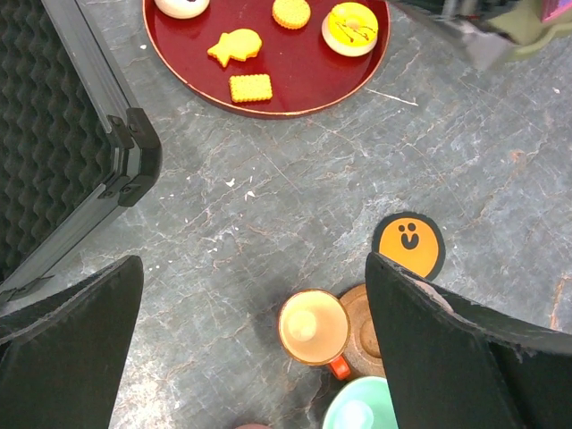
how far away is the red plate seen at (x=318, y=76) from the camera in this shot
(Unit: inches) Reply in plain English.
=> It's roughly 18 in from the lens.
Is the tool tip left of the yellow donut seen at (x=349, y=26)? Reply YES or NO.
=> YES.
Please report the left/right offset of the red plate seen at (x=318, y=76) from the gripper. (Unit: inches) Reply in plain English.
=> Around 3 in to the right.
